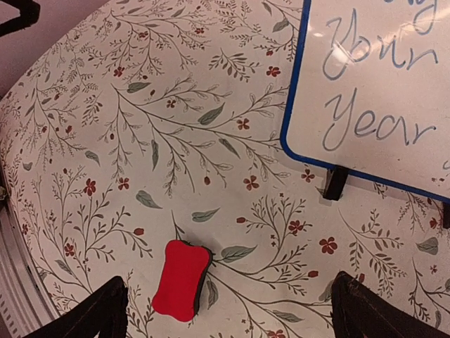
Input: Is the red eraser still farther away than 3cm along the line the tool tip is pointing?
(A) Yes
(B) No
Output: A
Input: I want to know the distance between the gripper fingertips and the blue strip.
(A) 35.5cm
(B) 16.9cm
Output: B
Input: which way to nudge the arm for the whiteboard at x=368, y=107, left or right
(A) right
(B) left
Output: A
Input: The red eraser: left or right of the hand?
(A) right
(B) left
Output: B
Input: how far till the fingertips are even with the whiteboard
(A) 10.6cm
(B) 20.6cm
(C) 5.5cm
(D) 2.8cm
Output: A
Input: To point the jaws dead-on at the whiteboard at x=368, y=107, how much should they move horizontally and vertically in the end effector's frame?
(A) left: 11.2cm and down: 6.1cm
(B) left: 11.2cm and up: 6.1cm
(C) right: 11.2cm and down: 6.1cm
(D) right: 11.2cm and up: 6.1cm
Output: D
